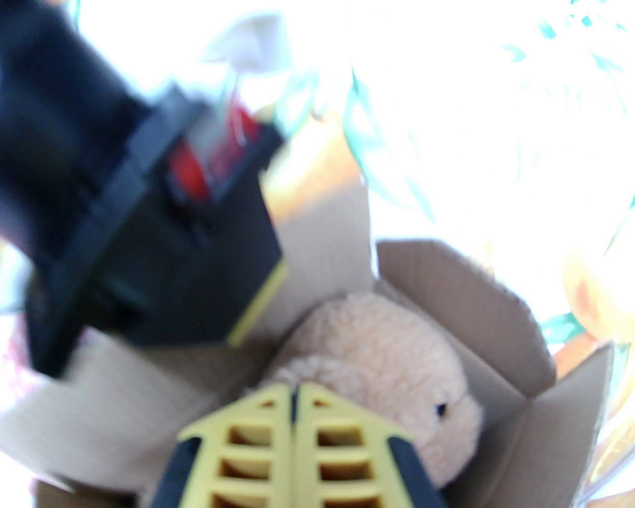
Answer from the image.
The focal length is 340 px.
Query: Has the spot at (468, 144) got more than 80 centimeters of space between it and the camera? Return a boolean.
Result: False
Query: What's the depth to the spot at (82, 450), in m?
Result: Depth: 0.090 meters.
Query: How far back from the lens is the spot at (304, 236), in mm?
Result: The camera is 154 millimeters from the spot at (304, 236).
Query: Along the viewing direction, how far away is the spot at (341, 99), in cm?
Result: It's about 51.6 centimeters away.
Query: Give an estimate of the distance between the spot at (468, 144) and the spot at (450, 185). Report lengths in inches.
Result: It comes to 2.7 inches.
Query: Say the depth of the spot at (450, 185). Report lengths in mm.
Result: I'd say 449 millimeters.
